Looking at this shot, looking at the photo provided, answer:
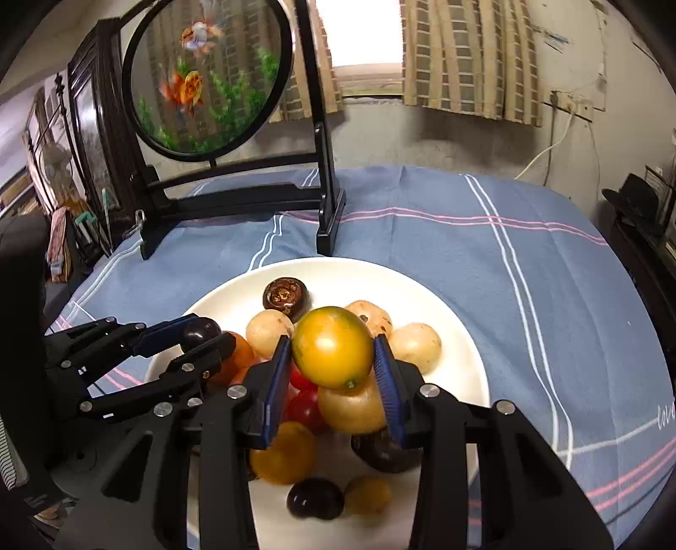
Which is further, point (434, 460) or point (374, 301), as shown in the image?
point (374, 301)

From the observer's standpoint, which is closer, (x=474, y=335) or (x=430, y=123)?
(x=474, y=335)

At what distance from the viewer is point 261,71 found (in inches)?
9.24

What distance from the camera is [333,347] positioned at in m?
0.11

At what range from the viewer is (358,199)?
1.263ft

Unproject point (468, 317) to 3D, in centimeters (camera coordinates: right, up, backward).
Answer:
(11.3, -3.5, -19.7)

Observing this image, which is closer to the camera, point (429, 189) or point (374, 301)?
point (374, 301)

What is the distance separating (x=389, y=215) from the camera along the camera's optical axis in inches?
13.15

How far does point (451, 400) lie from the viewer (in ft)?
0.23

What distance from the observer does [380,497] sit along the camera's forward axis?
0.10 m

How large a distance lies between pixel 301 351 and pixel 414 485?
11.3 cm

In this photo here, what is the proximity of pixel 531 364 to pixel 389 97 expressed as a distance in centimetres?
90.2

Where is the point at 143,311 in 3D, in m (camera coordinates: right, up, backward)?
(-0.246, -0.045, -0.265)

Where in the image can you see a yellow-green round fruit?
[332,347]

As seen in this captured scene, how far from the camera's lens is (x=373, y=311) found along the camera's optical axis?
195mm

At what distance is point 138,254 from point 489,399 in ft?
1.72

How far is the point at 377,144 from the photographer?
866 mm

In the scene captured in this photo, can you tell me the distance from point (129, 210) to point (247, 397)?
1632mm
